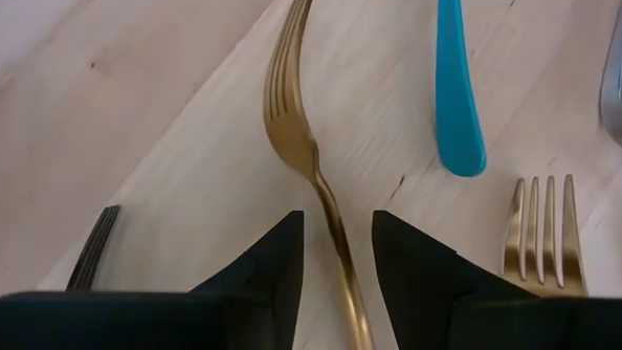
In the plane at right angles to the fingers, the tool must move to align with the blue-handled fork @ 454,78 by 3.8 centimetres right and 4.4 centimetres up.
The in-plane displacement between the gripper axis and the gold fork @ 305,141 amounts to 1.0 centimetres left and 2.5 centimetres up.
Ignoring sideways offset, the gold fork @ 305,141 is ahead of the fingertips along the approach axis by 0.9 centimetres.
